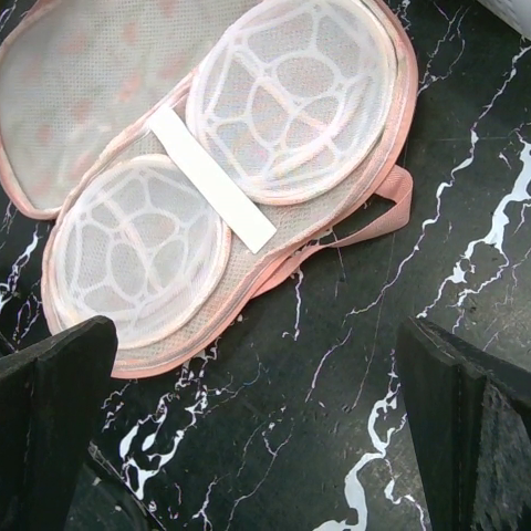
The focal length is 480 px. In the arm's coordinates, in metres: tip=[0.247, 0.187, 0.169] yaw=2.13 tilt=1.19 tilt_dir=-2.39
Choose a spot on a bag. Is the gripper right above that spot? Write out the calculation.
Bag: pixel (199, 118)
Going straight down, the gripper lands at: (372, 360)
Error right in the picture ≈ -0.108 m
Error up in the picture ≈ 0.175 m
Picture right, in the arm's axes = (cos(yaw), sin(yaw)) = (cos(2.13), sin(2.13)) = (-0.531, 0.848)
Picture up, in the arm's axes = (-sin(yaw), cos(yaw)) = (-0.848, -0.531)
Move = error right × picture right + error up × picture up = -0.108 × (-0.531, 0.848) + 0.175 × (-0.848, -0.531) = (-0.091, -0.185) m
Target = tip + move = (0.247, 0.187) + (-0.091, -0.185) = (0.156, 0.002) m
Distance to move = √((-0.091)² + (-0.185)²) = 0.206 m
Lined up (within 0.02 m)? 0.206 ≥ 0.02, so no
